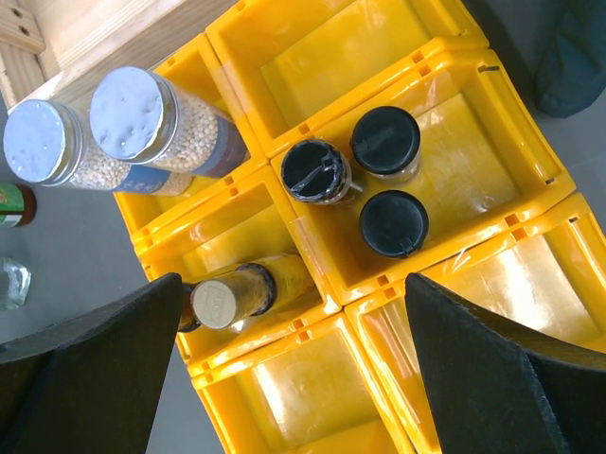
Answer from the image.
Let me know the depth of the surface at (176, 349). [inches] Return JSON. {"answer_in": 15.6}
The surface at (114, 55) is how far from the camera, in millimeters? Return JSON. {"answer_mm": 354}
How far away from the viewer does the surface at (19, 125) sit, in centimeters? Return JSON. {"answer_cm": 24.9}
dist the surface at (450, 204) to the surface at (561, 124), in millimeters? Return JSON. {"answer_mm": 102}
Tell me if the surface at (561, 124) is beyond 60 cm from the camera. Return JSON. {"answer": false}
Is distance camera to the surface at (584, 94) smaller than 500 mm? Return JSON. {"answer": true}
